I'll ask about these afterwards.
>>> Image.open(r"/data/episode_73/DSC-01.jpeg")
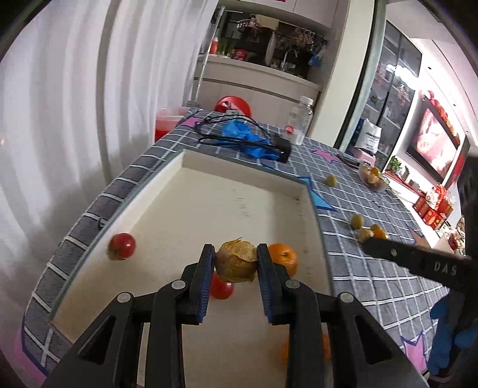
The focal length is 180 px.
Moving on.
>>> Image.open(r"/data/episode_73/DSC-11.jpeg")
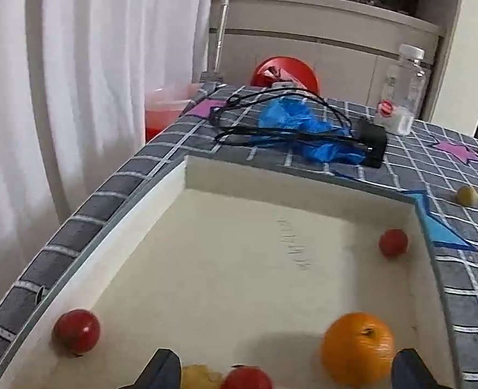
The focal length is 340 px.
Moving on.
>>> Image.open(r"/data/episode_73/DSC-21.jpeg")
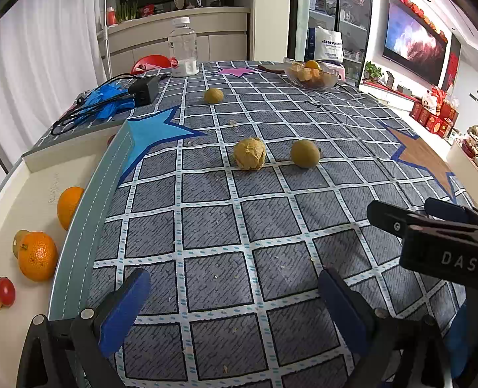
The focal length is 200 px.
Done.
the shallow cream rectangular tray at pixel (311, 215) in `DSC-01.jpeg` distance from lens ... 23.2 centimetres.
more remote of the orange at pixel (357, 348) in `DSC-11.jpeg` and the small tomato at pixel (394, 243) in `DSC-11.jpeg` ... The small tomato.
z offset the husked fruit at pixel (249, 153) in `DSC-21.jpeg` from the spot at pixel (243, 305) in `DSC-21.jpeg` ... 6.2 centimetres.
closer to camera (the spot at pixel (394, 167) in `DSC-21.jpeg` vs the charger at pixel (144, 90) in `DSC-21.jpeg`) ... The spot at pixel (394, 167) in `DSC-21.jpeg`.
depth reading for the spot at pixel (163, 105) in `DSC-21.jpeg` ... 28.9 centimetres.
